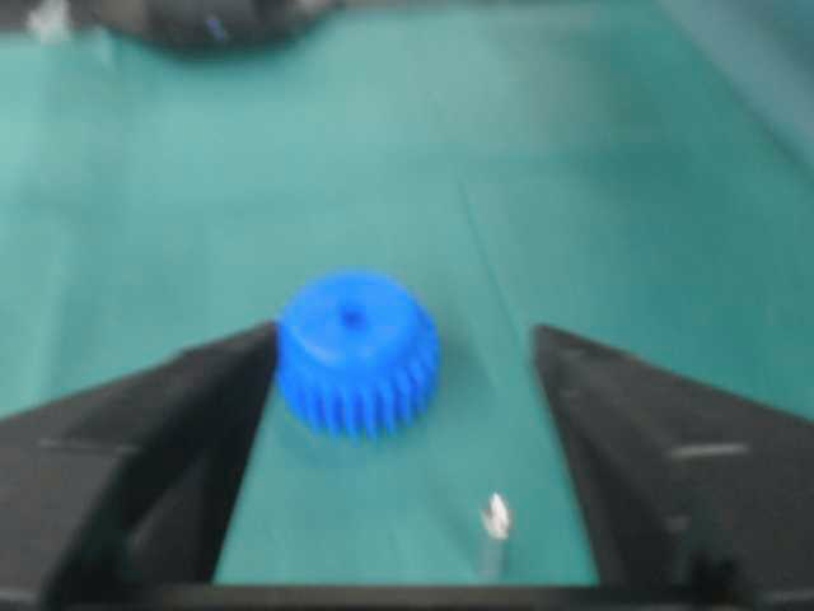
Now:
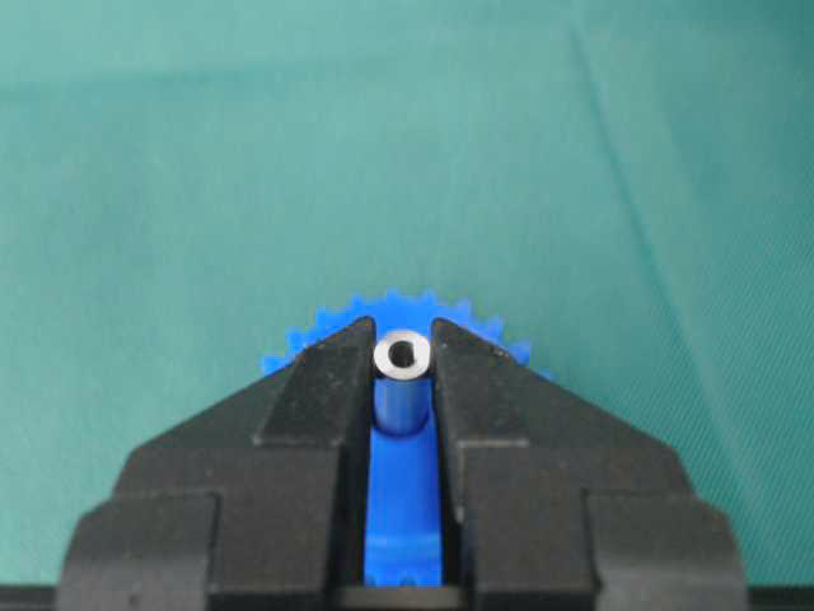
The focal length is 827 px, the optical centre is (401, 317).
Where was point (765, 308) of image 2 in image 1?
[555, 298]
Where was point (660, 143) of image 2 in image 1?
[503, 226]
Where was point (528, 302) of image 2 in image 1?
[427, 299]
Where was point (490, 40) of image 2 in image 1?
[409, 180]
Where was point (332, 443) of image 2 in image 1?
on the gripper
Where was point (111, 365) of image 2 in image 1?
[199, 332]
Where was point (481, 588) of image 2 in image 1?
on the gripper
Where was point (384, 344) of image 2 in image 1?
moved
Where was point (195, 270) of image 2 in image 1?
[244, 289]
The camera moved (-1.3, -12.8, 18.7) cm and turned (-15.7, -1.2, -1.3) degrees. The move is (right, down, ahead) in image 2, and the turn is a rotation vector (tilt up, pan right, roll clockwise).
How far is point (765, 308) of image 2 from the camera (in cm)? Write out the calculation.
Match in image 1: (555, 298)
Lens distortion: small
With the camera's turn undone = (555, 298) rotated by (15.7, 1.2, 1.3) degrees = (584, 67)
Shift in y = 67 - 308 = -241 px
Pixels from centre = 67 - 317 = -250 px
Depth = (focal length × move down - pixels from centre × move ahead) / shift = (827 × (-12.8) - (-250) × 18.7) / (-241) = (-10585.6 - (-4675)) / (-241) = -5910.6 / (-241) = 24.5 cm
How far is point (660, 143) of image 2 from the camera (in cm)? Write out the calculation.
Match in image 1: (503, 226)
Lens distortion: small
With the camera's turn undone = (503, 226) rotated by (15.7, 1.2, 1.3) degrees = (534, -15)
Shift in y = -15 - 143 = -158 px
Pixels from centre = -15 - 317 = -332 px
Depth = (focal length × move down - pixels from centre × move ahead) / shift = (827 × (-12.8) - (-332) × 18.7) / (-158) = (-10585.6 - (-6208.4)) / (-158) = -4377.2 / (-158) = 27.7 cm
